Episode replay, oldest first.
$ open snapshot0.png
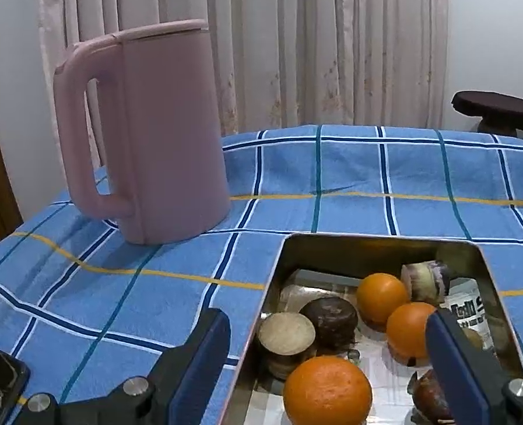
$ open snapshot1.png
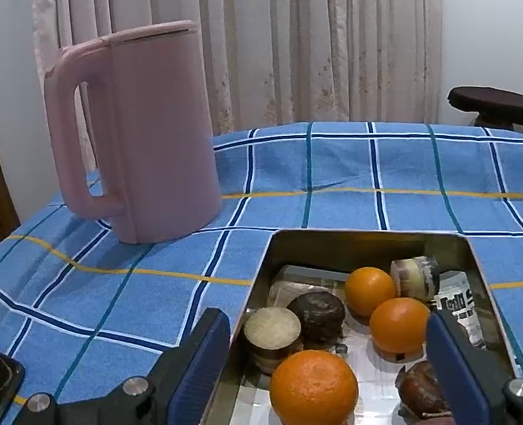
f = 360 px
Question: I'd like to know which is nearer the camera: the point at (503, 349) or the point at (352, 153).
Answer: point at (503, 349)

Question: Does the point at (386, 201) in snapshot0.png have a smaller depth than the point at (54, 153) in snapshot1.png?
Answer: no

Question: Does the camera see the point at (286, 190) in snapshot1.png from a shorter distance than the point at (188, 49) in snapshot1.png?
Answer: no

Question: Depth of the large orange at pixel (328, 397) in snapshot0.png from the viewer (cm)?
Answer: 15.4

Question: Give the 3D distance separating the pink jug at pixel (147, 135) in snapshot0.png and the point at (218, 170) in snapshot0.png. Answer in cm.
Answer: 9.4

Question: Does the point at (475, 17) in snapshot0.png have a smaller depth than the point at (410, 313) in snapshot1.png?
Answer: no

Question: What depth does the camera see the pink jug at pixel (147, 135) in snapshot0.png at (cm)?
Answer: 31.5

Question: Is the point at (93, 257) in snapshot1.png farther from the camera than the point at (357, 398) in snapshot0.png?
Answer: yes

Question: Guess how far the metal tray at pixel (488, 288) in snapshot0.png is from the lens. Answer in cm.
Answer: 19.9

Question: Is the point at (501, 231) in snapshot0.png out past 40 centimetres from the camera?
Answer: no

